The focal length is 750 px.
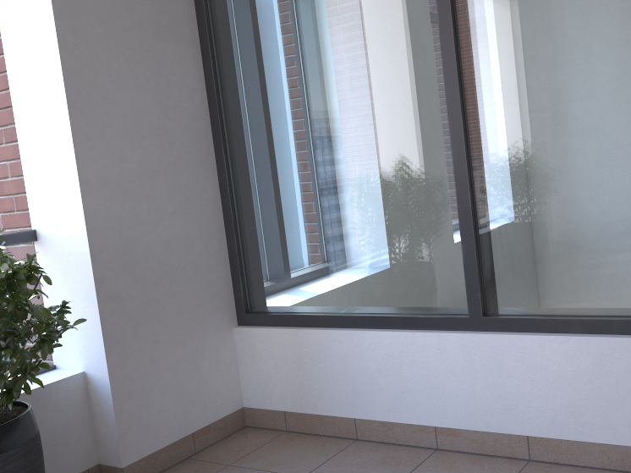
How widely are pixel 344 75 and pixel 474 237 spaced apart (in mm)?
890

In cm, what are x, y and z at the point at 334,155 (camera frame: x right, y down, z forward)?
(8, -35, 327)

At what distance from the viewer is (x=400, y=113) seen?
3.05 m

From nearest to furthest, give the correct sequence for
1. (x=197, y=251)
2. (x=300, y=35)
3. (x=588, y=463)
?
1. (x=588, y=463)
2. (x=300, y=35)
3. (x=197, y=251)

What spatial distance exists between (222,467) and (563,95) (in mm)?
2059

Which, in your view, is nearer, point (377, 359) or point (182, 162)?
point (377, 359)

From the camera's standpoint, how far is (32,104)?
3.11 m

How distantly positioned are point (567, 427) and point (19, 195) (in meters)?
2.41

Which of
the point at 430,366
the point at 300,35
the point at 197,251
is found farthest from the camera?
the point at 197,251

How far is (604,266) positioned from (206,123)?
1.93 m

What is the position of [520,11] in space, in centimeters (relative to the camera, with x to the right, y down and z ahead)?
(75, -82, 271)

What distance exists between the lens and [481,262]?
116 inches

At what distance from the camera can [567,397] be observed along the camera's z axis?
2746mm

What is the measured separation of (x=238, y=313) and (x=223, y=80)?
1.12 meters

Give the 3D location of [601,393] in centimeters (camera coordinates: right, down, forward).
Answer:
(104, 57, 267)

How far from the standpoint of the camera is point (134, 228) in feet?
10.6

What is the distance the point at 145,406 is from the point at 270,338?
25.7 inches

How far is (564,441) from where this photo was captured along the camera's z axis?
2.78m

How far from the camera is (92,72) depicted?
3087 millimetres

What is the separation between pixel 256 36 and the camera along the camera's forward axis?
342cm

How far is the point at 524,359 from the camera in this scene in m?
2.82

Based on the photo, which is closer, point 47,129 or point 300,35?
point 47,129

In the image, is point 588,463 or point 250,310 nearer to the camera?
point 588,463
